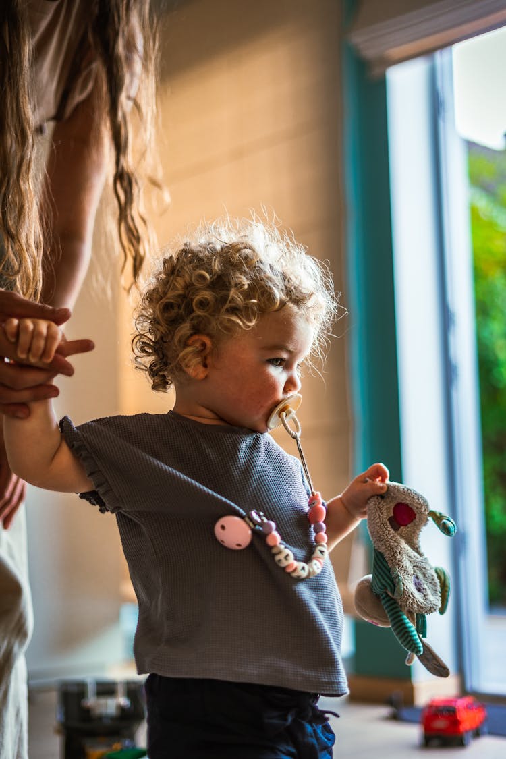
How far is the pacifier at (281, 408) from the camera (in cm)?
101.1
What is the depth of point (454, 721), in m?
1.973
